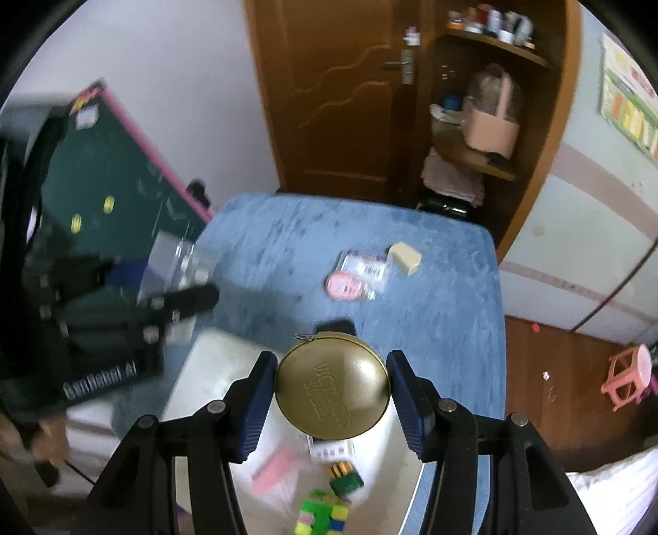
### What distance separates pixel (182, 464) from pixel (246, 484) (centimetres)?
approx 10.6 cm

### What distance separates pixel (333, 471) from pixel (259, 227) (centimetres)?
approx 48.4 cm

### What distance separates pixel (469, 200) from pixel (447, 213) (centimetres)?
approx 11.9 cm

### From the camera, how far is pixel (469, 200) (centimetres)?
89.1 cm from the camera.

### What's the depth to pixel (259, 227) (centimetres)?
About 53.5 cm from the camera.

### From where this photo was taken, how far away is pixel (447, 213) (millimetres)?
973 mm.

